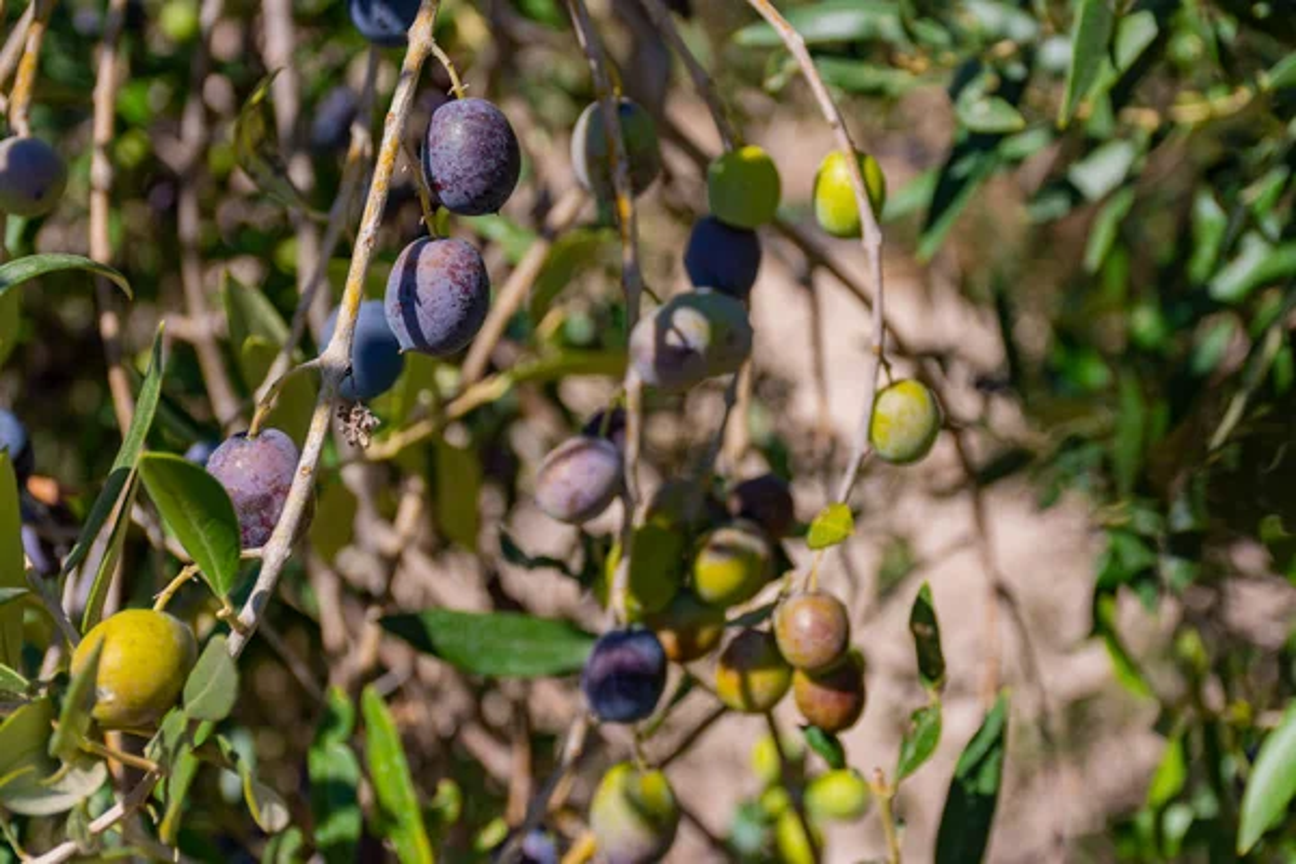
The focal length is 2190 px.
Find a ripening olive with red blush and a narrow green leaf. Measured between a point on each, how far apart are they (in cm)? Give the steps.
Ripening olive with red blush: at (579, 480), depth ≈ 41.8 cm
Narrow green leaf: at (122, 463), depth ≈ 38.0 cm
Gap in the image plane ≈ 7.9 cm
Depth gap = 41.8 − 38.0 = 3.8 cm
Total distance = √(gap in the image plane² + depth gap²) = √(7.9² + 3.8²) = 8.8 cm
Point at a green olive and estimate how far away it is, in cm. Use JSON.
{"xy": [137, 666], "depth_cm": 33.3}
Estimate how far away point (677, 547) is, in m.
0.428
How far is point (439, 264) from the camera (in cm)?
35.3
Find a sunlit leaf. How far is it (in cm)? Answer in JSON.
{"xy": [495, 642], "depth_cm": 48.1}
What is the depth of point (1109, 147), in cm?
57.5
